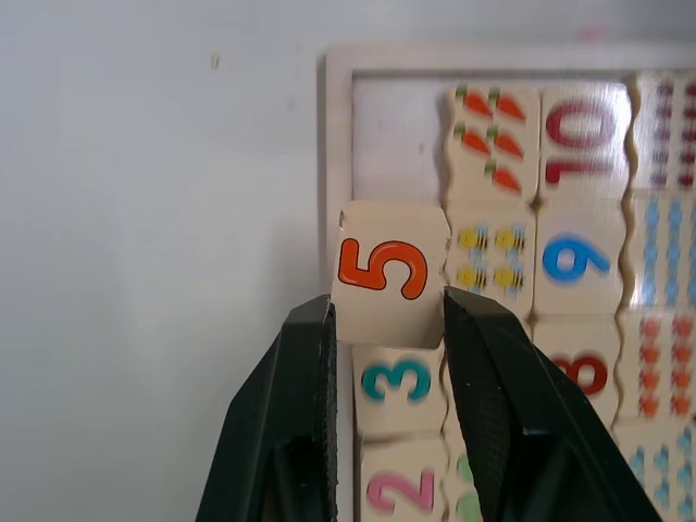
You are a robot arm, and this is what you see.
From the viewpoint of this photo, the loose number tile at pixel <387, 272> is 0.097 m away.
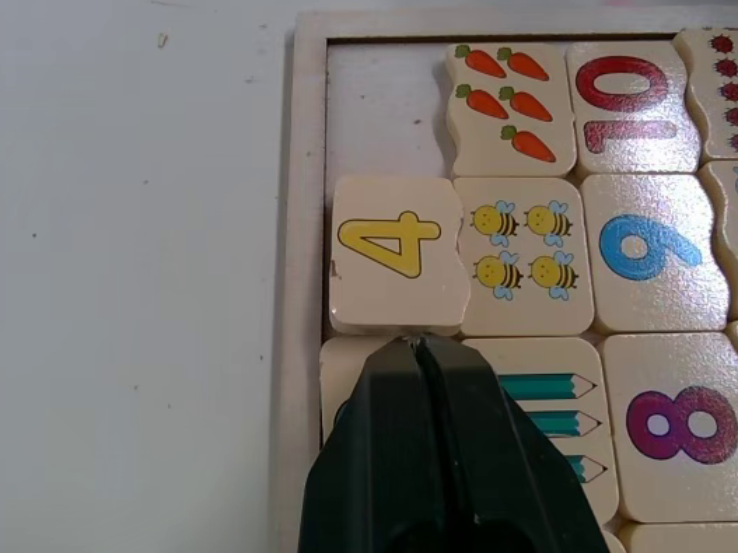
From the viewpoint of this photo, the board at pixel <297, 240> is 0.120 m away.
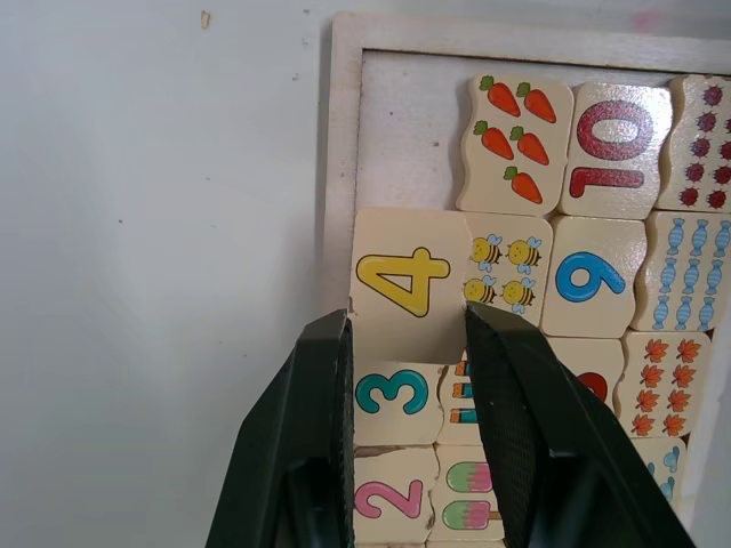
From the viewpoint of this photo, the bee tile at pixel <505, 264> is 0.127 m away.
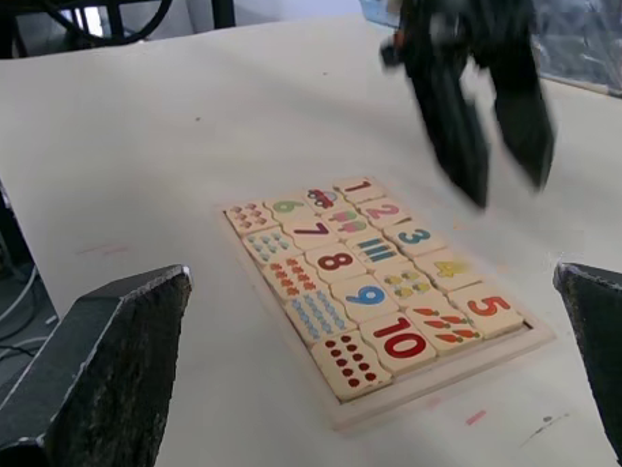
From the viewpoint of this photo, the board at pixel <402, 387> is 0.243 m away.
